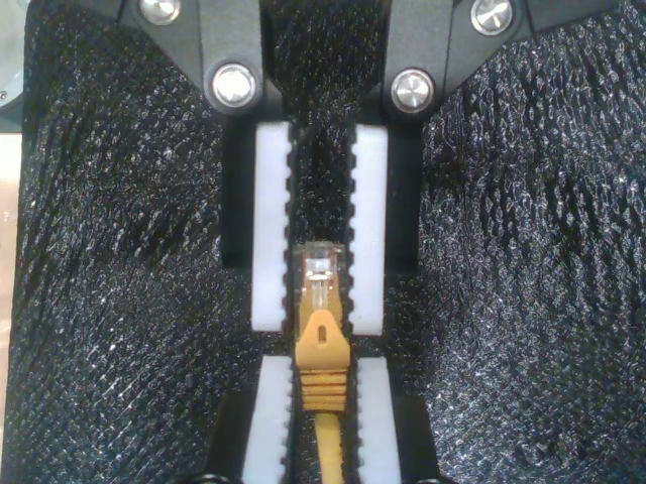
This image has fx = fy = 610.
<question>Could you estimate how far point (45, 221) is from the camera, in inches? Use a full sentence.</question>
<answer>The distance from the camera to point (45, 221) is 16.6 in.</answer>
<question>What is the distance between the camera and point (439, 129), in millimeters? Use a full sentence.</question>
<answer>In this image, the depth of point (439, 129) is roughly 392 mm.</answer>
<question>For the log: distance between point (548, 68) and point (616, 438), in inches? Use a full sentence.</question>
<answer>In the real scene, point (548, 68) and point (616, 438) are separated by 9.1 in, point to point.</answer>
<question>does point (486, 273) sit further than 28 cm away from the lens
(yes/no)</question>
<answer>yes</answer>
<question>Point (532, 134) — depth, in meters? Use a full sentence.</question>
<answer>From where the picture was taken, point (532, 134) is about 0.386 m away.</answer>
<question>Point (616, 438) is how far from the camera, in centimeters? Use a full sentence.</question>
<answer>Point (616, 438) has a depth from the camera of 37.4 cm.</answer>
